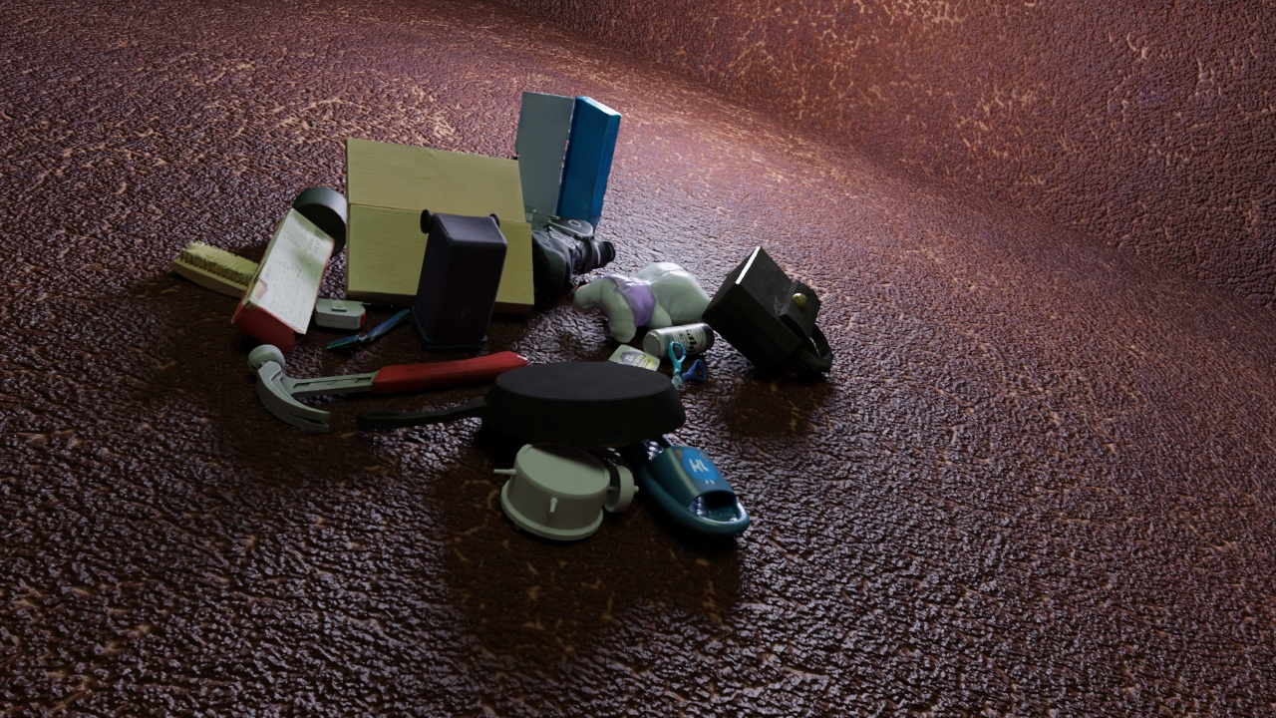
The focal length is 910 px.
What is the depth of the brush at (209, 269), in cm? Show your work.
Edges: (178, 255), (250, 283)
Real size across the line of sight ≈ 9.7 cm
Size in the image = sqrt((250 - 178)^2 + (283 - 255)^2) = 77 px
Depth = focal length * real size / size in the image = 910 * 9.7 / 77 = 114.6 cm
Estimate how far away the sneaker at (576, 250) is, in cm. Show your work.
Edges: (532, 253), (616, 253)
Real size across the line of sight ≈ 12.7 cm
Size in the image = 616 - 532 = 84 px
Depth = focal length * real size / size in the image = 910 * 12.7 / 84 = 137.6 cm
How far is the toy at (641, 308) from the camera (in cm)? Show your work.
Edges: (577, 309), (693, 275)
Real size across the line of sight ≈ 17.7 cm
Size in the image = sqrt((693 - 577)^2 + (309 - 275)^2) = 121 px
Depth = focal length * real size / size in the image = 910 * 17.7 / 121 = 133.1 cm
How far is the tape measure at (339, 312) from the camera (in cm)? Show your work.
Edges: (313, 312), (364, 316)
Real size across the line of sight ≈ 6.4 cm
Size in the image = sqrt((364 - 313)^2 + (316 - 312)^2) = 51 px
Depth = focal length * real size / size in the image = 910 * 6.4 / 51 = 114.2 cm
